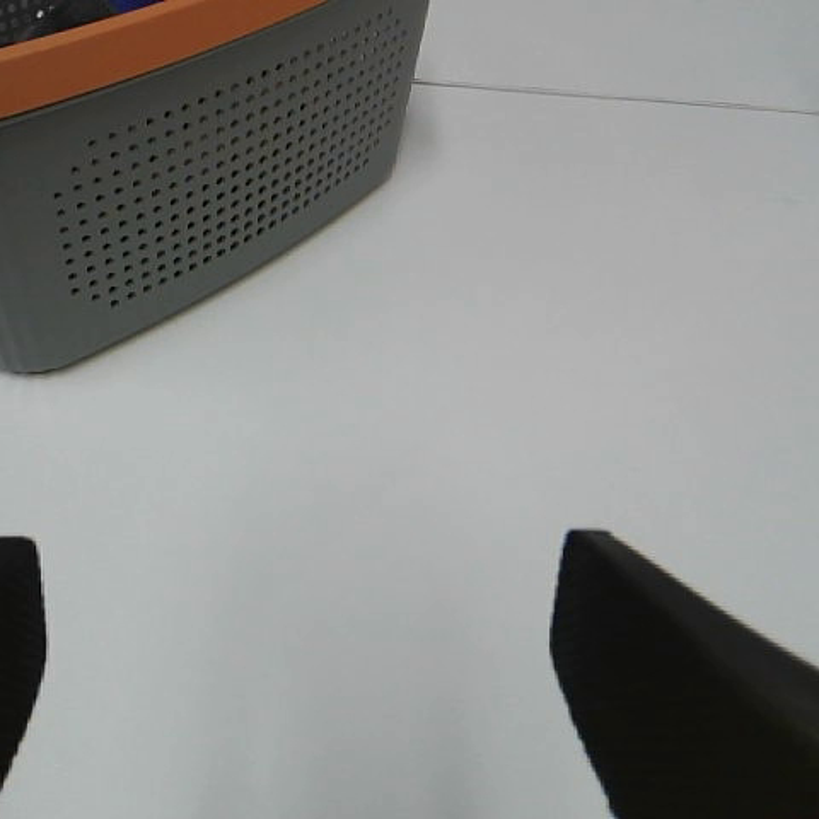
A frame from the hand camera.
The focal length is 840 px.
Could you tell me how far to the left or right the grey basket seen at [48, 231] is from the fingers? From here, 4.5 in to the left.
